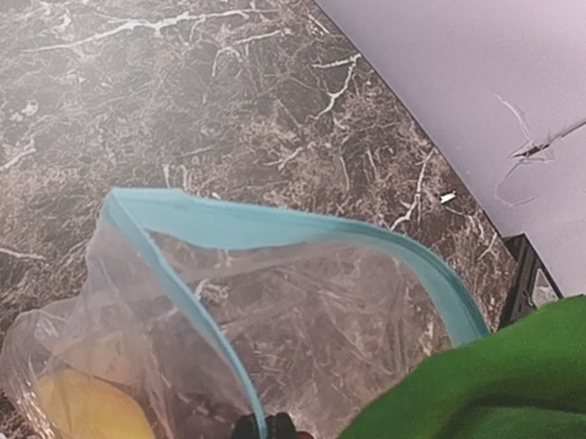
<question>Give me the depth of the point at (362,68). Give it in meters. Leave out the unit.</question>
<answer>0.624</answer>
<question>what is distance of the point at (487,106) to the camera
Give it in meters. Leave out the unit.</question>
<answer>0.656</answer>
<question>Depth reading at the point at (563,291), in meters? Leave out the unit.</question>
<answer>0.755</answer>
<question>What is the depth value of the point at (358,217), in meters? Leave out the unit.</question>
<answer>0.503</answer>
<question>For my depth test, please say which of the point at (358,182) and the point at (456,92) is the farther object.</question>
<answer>point at (456,92)</answer>
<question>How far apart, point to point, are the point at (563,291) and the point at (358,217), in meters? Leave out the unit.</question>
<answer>0.517</answer>
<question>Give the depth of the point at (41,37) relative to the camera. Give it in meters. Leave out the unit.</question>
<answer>0.351</answer>
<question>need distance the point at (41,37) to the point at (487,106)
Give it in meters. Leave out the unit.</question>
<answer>0.606</answer>
